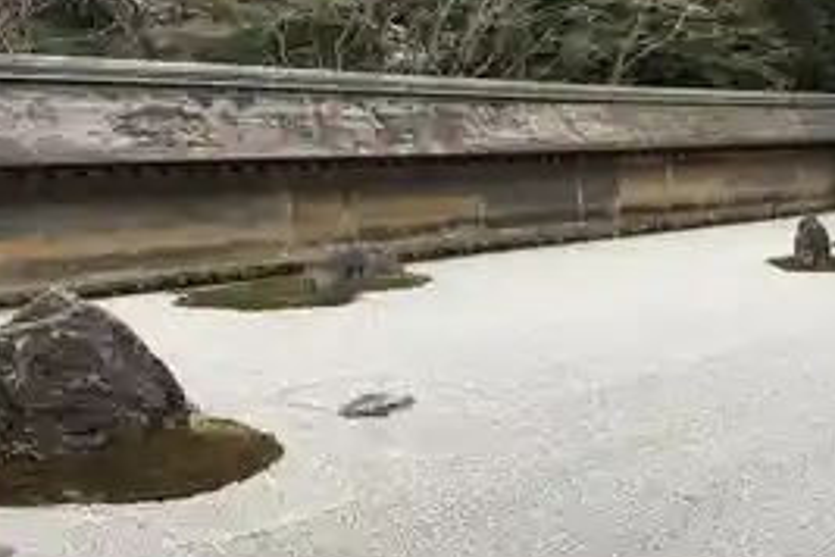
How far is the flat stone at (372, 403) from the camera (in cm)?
527.3
